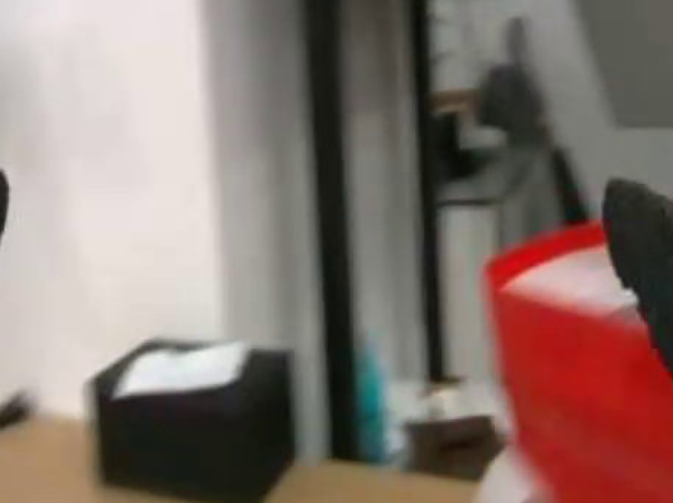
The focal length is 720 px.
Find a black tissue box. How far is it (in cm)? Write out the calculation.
Pixel: (196, 418)
Endpoints: (92, 421), (293, 429)
Apparent span = sqrt((293 - 92)^2 + (429 - 421)^2) = 201 px
Real span ≈ 21.9 cm
Distance from the camera = focal length * real span / apparent span = 720 * 21.9 / 201 = 78.4 cm
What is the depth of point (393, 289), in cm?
126.9
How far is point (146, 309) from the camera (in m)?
0.909
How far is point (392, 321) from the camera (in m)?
1.271
